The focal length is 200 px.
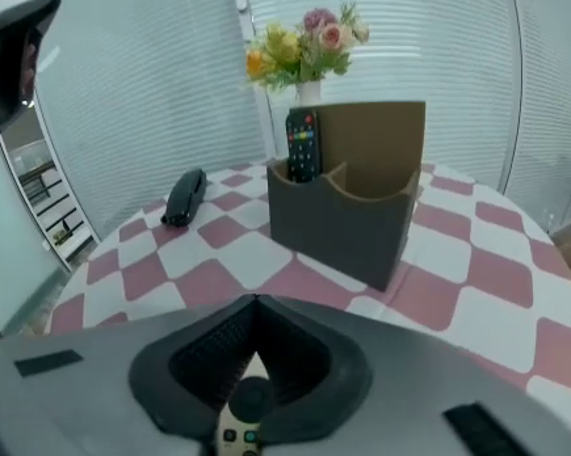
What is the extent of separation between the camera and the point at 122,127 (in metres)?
0.547

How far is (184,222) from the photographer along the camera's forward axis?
0.330 m

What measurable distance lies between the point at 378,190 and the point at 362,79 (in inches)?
20.07

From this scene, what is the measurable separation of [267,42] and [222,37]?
25.9 cm

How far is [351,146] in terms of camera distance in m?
0.196

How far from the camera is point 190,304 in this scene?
0.204m

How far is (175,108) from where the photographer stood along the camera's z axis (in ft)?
1.725

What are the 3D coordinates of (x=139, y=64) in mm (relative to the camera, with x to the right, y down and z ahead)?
(-482, -538, 419)

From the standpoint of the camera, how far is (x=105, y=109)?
493 millimetres

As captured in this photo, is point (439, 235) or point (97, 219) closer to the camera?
point (439, 235)

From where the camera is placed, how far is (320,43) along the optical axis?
253mm

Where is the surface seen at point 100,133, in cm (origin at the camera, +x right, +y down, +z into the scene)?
(-75.8, -36.9, 54.7)

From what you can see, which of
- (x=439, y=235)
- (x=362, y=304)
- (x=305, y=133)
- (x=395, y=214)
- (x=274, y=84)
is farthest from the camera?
(x=274, y=84)

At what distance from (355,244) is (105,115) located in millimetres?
938

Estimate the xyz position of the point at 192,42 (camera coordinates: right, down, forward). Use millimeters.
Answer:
(-273, -560, 402)

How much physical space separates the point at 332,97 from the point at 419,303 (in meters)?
0.577

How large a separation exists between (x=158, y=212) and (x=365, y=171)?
1.408 feet

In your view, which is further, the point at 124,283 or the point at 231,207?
the point at 231,207

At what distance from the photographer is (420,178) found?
363 millimetres

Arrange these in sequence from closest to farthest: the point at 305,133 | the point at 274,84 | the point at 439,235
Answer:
the point at 305,133 < the point at 439,235 < the point at 274,84

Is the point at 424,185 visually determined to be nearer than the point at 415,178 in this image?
No

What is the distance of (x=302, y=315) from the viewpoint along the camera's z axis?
93mm

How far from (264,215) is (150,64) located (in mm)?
657
